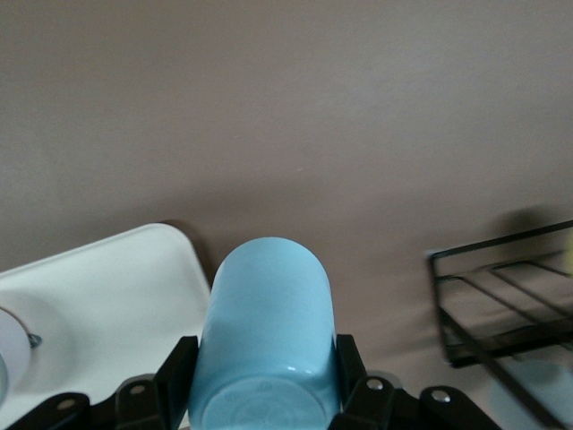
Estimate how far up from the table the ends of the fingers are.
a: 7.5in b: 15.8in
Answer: a
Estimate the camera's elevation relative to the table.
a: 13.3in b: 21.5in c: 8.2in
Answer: a
